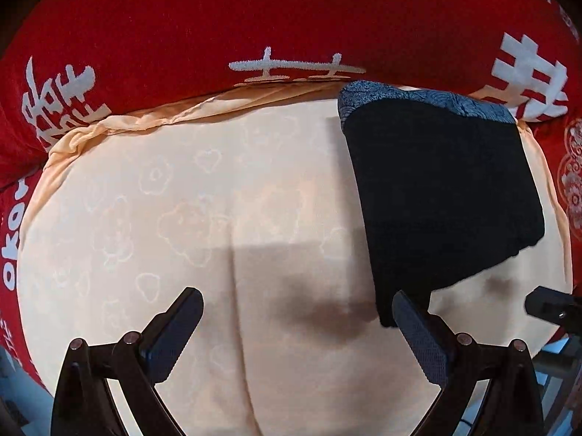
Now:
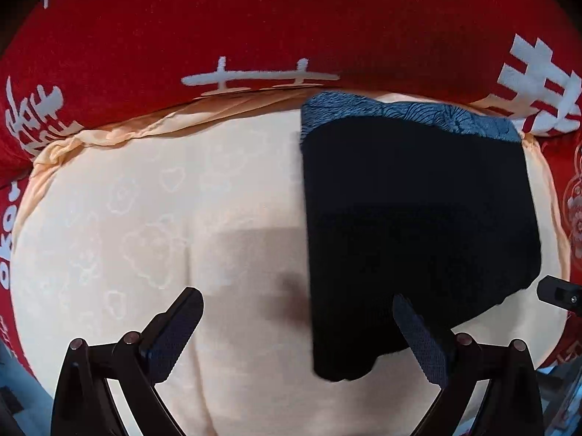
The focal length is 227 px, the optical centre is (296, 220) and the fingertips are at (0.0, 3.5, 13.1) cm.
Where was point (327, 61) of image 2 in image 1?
[355, 56]
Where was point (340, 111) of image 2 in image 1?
[377, 94]
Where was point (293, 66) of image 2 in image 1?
[329, 59]
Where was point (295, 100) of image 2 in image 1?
[324, 91]
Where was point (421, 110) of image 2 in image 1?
[435, 96]
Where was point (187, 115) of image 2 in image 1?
[225, 101]
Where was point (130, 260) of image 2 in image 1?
[166, 239]
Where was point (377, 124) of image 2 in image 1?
[405, 106]
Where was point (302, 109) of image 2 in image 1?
[341, 94]
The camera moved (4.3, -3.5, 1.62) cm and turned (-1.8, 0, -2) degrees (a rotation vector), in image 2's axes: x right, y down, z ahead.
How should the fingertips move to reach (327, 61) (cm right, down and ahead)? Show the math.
In image 1: (355, 56)
Lens distortion: too large to triangulate
Depth by eye ≈ 16.9 cm
Right of the camera ≈ 2.8 cm
Down from the camera ≈ -14.6 cm
From the fingertips = (right, down, depth) − fingertips = (2.8, -14.6, 16.9) − (0.0, 3.5, 13.1) = (2.8, -18.1, 3.8) cm
Would the fingertips close on that exact spot? no
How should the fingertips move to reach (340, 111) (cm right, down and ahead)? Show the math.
In image 1: (377, 94)
Lens distortion: too large to triangulate
Depth by eye ≈ 16.2 cm
Right of the camera ≈ 3.5 cm
Down from the camera ≈ -8.7 cm
From the fingertips = (right, down, depth) − fingertips = (3.5, -8.7, 16.2) − (0.0, 3.5, 13.1) = (3.5, -12.2, 3.1) cm
Would the fingertips close on that exact spot? no
